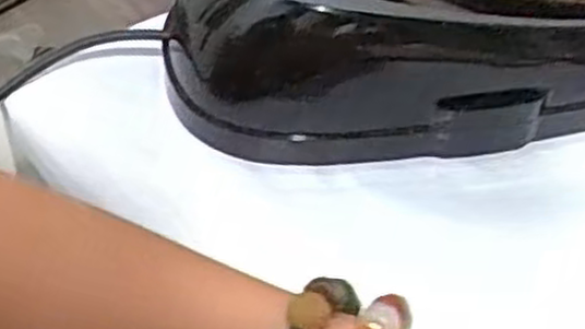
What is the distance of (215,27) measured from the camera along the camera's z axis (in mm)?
455

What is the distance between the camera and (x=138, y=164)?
1.566ft

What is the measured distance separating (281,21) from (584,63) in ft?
0.534

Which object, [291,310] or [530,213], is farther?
[530,213]

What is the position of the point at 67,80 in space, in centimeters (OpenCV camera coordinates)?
(-13.2, -4.9, 49.8)

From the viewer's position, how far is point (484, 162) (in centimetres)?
47.0

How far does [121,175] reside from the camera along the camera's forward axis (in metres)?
0.479

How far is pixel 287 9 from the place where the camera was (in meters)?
0.418

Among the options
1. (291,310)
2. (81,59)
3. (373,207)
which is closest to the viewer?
(291,310)

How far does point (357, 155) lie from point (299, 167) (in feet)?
0.100

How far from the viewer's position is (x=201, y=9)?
1.570 feet

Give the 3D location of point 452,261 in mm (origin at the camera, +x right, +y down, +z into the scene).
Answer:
(83, 50, 469)

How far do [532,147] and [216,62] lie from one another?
17.4 cm

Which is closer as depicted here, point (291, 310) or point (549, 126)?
point (291, 310)

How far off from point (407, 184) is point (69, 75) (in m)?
0.204

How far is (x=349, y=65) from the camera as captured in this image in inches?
18.23

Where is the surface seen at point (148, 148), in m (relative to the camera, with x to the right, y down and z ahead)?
(-0.079, -0.009, 0.475)

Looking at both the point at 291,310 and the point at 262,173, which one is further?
the point at 262,173

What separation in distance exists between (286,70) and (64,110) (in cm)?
13.1

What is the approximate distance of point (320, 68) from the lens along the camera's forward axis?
1.530 ft

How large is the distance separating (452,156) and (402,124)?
0.037 meters

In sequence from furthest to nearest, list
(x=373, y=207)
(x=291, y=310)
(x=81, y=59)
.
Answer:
(x=81, y=59), (x=373, y=207), (x=291, y=310)

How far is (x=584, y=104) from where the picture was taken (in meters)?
0.467
